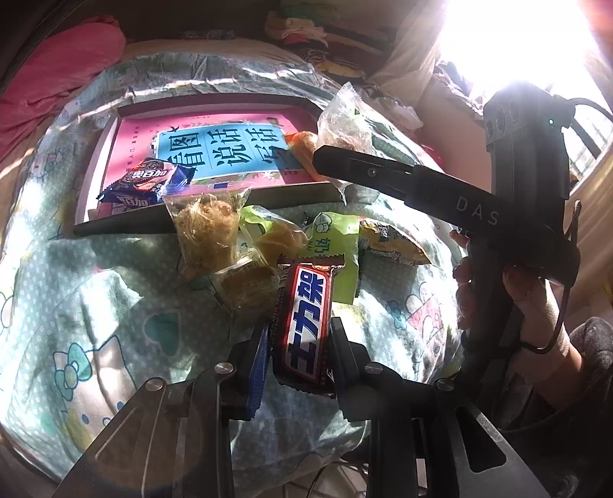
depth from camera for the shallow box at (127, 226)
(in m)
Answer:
Roughly 0.132 metres from the viewpoint.
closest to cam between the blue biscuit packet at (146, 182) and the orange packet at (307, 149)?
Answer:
That would be the blue biscuit packet.
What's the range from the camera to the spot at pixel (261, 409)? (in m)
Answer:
Roughly 0.130 metres from the viewpoint.
